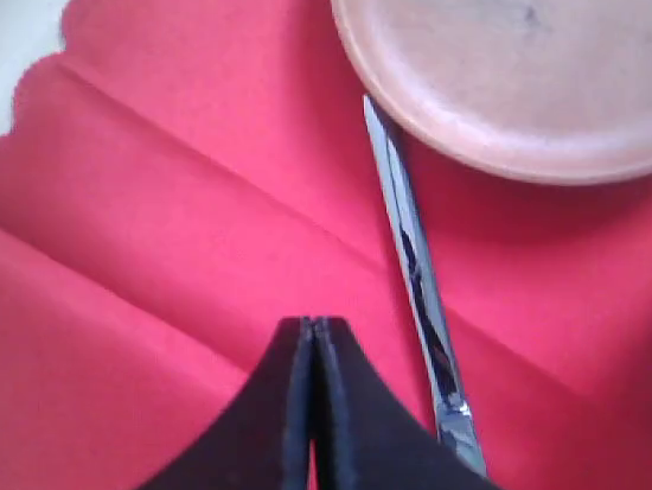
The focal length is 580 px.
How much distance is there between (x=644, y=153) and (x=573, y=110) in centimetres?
2.5

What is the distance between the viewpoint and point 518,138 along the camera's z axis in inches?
7.55

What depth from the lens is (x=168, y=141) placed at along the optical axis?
0.670 ft

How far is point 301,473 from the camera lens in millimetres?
68

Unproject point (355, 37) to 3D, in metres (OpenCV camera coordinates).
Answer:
(0.010, -0.072, 0.198)

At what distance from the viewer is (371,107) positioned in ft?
0.645

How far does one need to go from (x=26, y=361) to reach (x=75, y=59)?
0.354 feet

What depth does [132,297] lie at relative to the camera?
0.661ft

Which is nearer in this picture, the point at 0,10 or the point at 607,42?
the point at 607,42

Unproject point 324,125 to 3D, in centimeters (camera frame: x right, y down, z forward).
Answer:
(-0.1, -4.2, 20.3)

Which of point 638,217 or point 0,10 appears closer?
point 638,217

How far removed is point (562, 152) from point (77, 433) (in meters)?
0.185

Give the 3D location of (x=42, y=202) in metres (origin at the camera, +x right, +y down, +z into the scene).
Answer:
(-0.099, -0.015, 0.202)

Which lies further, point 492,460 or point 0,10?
point 0,10

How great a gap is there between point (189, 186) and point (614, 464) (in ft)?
0.539

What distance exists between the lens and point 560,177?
0.188 meters

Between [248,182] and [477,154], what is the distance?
7.8 centimetres

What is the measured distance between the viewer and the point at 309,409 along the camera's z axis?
0.316 ft

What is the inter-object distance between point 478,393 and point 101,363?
12.6 centimetres

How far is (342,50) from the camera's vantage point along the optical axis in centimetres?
20.4

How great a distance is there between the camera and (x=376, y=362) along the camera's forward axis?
19.8cm
